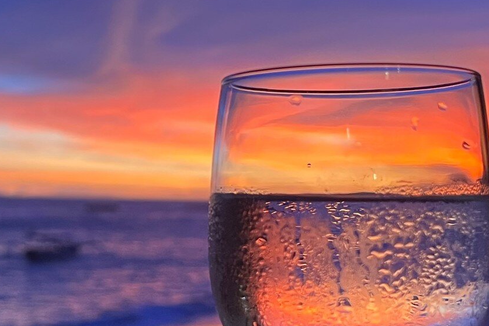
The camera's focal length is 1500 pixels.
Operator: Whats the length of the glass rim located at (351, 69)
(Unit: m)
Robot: 0.073 m or so.
